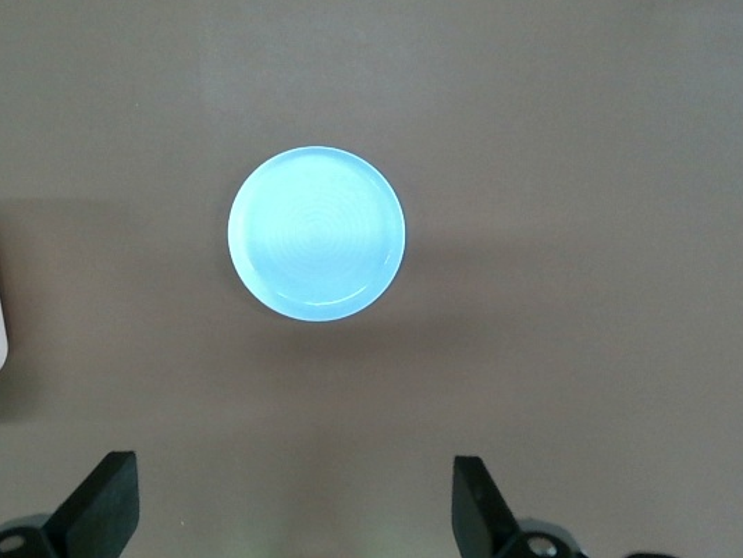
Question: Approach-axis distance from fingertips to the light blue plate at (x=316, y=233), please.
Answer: roughly 42.1 cm

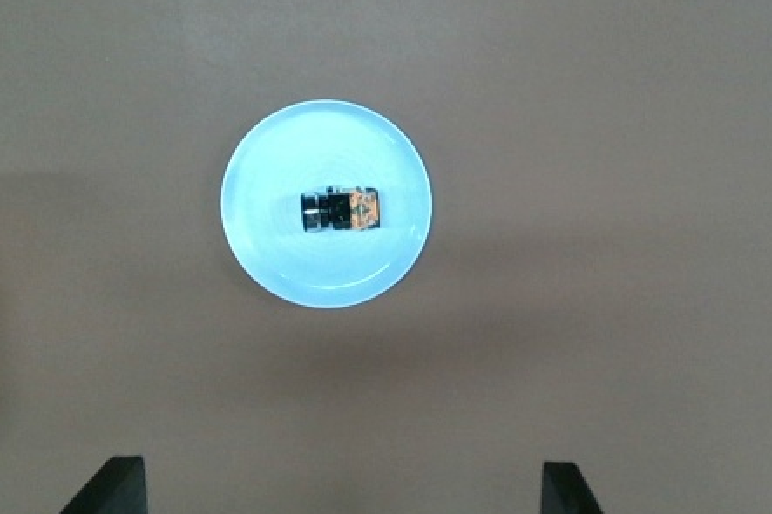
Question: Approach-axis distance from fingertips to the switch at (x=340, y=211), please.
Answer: roughly 43.4 cm

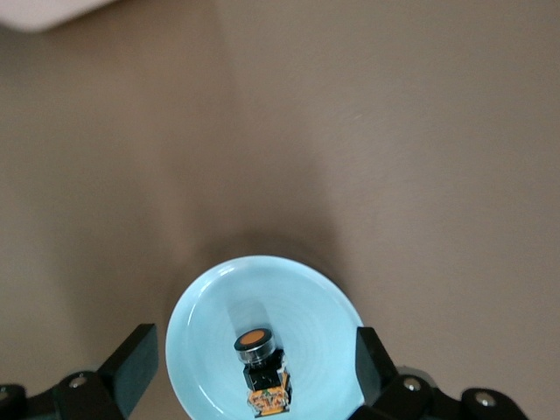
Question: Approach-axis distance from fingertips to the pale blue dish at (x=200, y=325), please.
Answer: roughly 14.7 cm

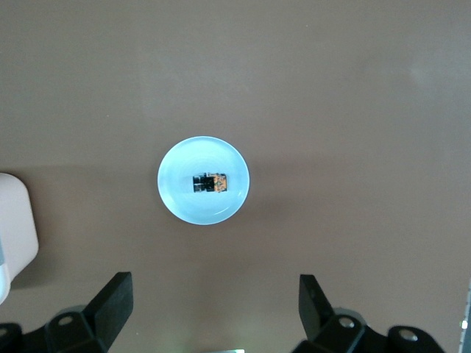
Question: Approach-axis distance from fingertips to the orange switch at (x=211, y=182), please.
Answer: roughly 41.5 cm

